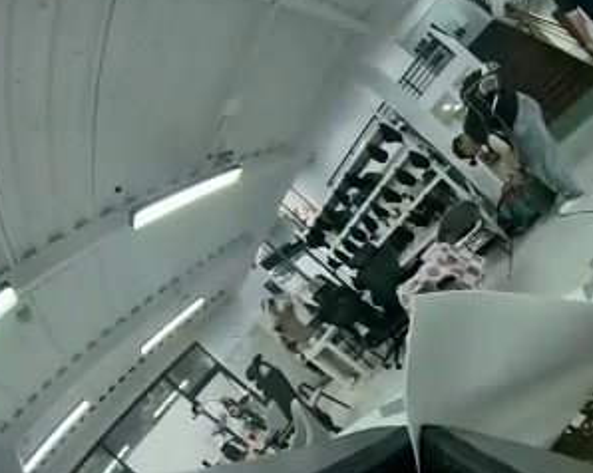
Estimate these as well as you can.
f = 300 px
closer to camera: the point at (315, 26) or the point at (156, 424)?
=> Going with the point at (315, 26).
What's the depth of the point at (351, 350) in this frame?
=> Approximately 3.81 m.
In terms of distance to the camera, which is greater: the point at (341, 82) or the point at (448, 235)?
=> That's the point at (341, 82).
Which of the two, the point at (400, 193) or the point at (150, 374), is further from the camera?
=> The more distant is the point at (150, 374).
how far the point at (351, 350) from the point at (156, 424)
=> ~4.38 m
